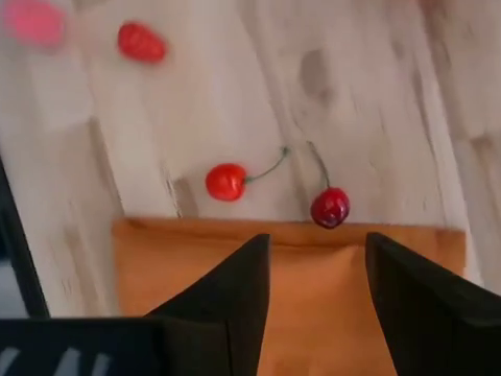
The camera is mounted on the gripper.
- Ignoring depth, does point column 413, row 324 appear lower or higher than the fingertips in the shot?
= Lower
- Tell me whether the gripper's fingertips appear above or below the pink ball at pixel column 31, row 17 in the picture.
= Below
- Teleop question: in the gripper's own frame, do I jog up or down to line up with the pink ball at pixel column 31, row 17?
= up
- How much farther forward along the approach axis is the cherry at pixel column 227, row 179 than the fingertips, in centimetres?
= 9.6
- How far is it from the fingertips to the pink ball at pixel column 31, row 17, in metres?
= 0.243
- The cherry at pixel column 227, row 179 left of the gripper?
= Yep
